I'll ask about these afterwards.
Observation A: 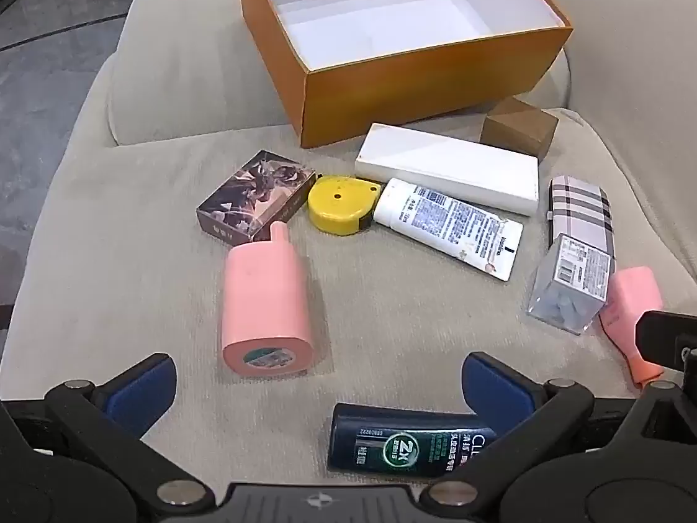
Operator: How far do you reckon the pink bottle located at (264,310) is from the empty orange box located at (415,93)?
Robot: Around 24.9cm.
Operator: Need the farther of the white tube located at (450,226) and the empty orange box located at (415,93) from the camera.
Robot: The empty orange box.
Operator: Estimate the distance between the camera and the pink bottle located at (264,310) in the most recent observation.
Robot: Roughly 24.6cm from the viewpoint.
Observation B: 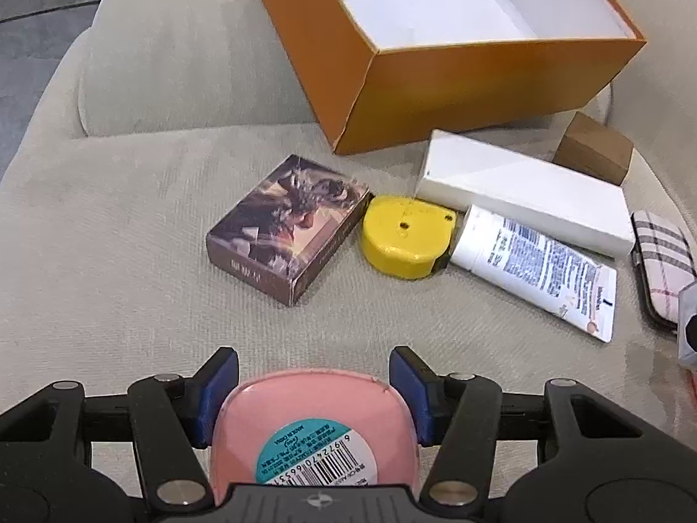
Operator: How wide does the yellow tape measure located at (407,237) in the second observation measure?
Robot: 4.9cm wide.
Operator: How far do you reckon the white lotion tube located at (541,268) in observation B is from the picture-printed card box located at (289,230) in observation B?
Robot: Somewhere around 13.7cm.
